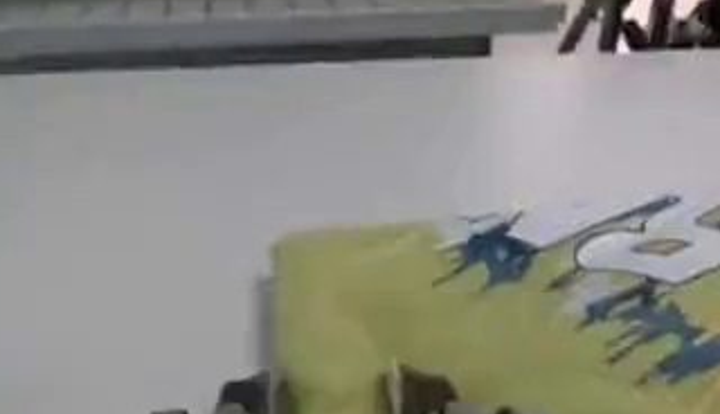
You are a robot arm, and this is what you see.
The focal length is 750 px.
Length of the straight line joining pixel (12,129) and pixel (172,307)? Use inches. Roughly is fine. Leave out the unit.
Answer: 9
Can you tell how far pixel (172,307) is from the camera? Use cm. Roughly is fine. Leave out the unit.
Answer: 27
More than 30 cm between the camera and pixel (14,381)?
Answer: no
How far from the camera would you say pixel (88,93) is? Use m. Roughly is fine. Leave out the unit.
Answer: 0.49
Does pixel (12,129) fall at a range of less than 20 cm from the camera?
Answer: no
